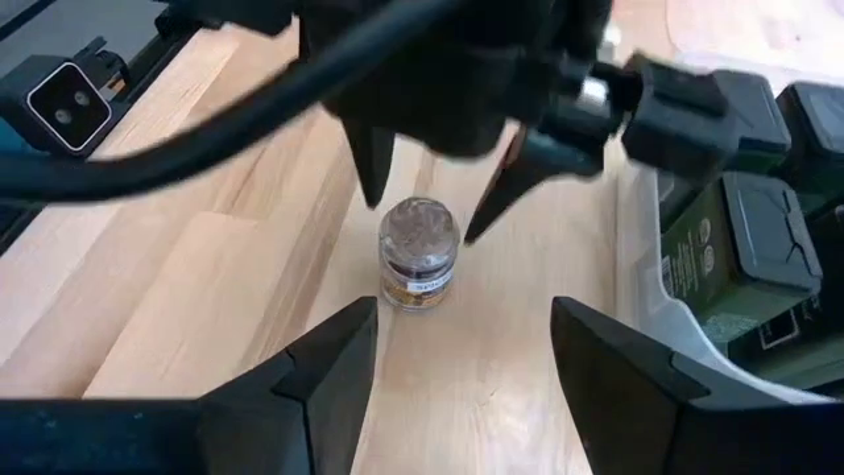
Measuring horizontal pixel position from the image's left edge, is the lid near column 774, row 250 farther from that edge than the jar? Answer: yes
If the jar and the lid swapped places, which way would the lid have to move across the image, right or left? Answer: left
